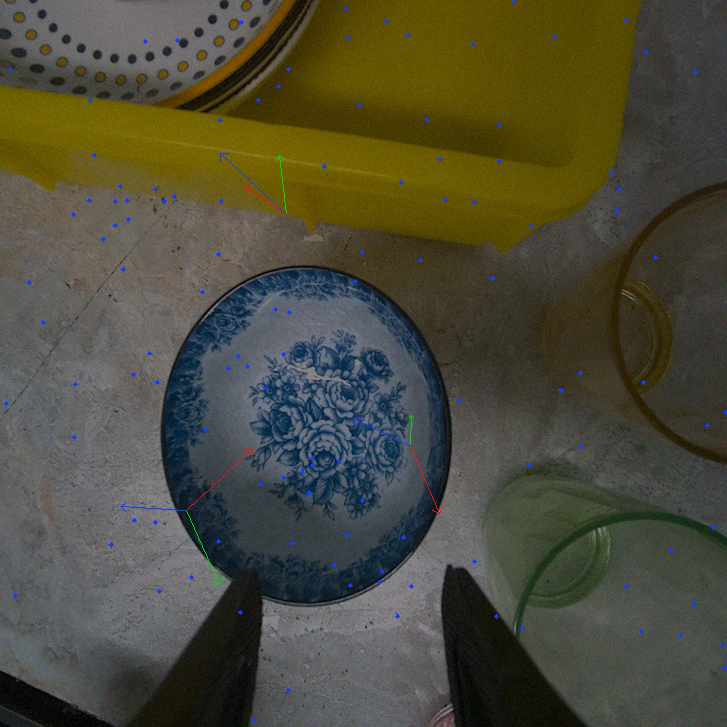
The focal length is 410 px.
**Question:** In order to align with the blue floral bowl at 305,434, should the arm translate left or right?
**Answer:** left

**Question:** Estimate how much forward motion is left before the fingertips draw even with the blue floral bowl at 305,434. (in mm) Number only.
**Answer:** 101

